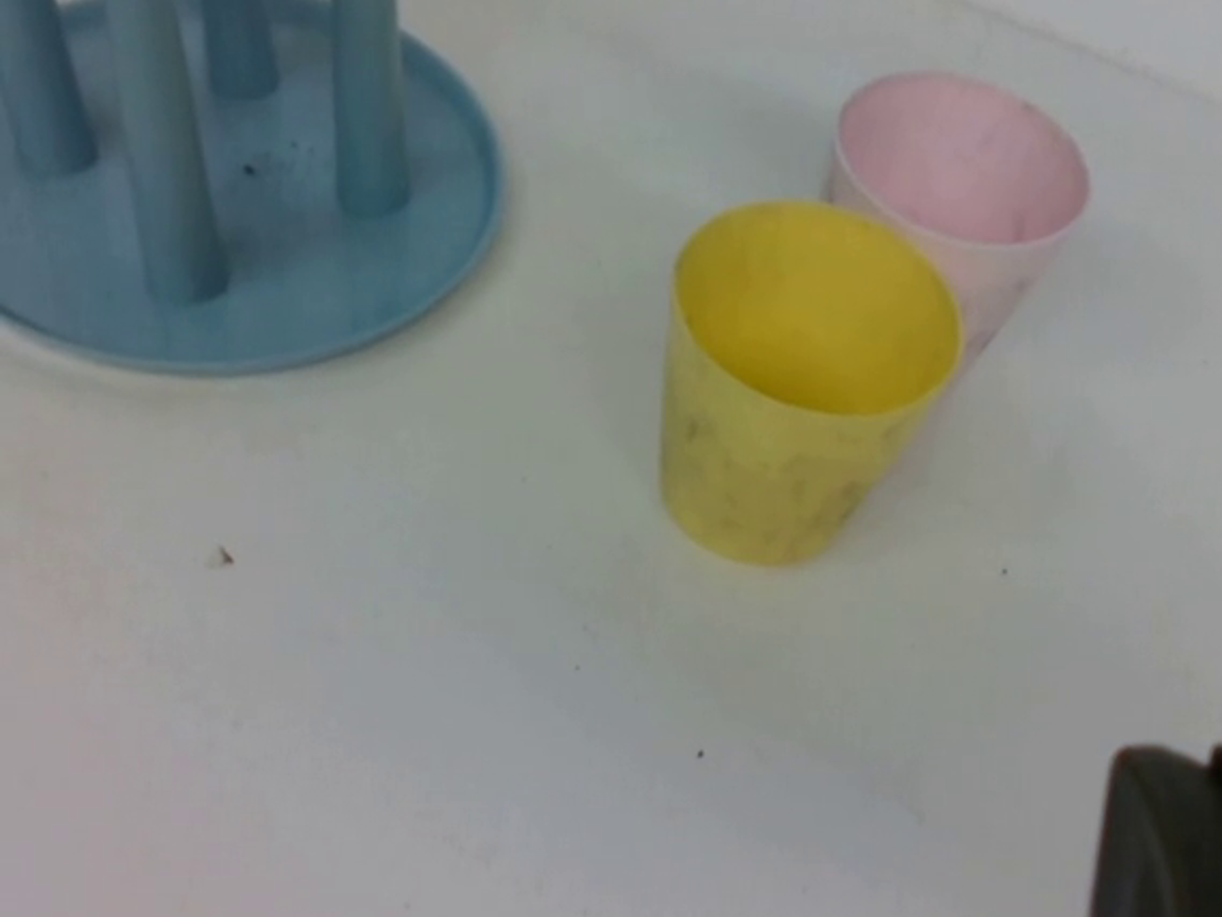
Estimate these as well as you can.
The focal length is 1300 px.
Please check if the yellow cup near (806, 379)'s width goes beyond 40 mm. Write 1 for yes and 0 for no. 1
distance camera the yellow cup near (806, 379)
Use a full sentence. The estimated depth of the yellow cup near (806, 379) from the camera is 390 mm.
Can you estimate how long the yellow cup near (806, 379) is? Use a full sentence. The object referred to as the yellow cup near (806, 379) is roughly 102 mm long.
